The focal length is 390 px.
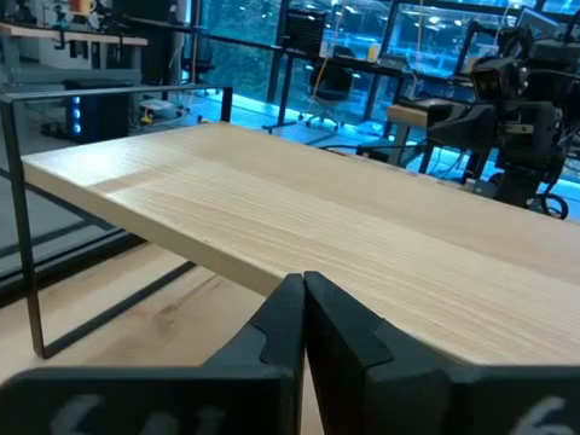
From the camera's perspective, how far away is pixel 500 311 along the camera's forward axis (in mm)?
151

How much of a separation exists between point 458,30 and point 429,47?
0.280 m

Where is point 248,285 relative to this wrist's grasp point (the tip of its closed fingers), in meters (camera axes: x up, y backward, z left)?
(-0.008, -0.049, 0.020)

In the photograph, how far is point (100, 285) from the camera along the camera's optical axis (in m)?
0.344

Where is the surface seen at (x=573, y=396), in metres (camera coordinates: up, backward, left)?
(-0.016, -0.037, -0.026)

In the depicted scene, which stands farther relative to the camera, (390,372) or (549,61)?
(549,61)

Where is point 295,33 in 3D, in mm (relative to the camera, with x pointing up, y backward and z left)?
(1903, -4064, -49)

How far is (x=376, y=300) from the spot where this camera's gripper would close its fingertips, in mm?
46

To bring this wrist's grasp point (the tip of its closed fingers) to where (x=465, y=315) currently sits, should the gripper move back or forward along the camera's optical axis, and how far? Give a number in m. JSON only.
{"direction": "forward", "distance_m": 0.034}

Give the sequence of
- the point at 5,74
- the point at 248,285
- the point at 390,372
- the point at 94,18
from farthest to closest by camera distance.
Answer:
the point at 94,18, the point at 5,74, the point at 248,285, the point at 390,372

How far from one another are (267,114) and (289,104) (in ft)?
0.975

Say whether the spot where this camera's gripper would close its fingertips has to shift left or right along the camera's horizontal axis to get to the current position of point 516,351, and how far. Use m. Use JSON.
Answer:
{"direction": "right", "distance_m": 0.071}

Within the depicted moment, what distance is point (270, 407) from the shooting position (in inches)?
1.40

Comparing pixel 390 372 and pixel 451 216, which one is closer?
pixel 390 372

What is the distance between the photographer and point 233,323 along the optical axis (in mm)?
335

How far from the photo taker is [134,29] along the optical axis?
347.1 centimetres

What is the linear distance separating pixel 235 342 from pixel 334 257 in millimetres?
104

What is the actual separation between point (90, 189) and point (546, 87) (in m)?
0.605

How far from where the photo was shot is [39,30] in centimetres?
246.9

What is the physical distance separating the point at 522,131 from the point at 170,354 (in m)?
0.506

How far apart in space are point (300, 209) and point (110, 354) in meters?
0.186

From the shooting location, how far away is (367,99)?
455.7cm

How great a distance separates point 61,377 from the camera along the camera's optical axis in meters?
0.034

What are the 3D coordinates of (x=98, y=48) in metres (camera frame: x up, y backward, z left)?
(1.458, -3.278, 1.659)

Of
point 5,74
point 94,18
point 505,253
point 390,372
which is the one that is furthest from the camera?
point 94,18

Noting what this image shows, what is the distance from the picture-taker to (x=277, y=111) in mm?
4858

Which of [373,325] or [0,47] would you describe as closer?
[373,325]
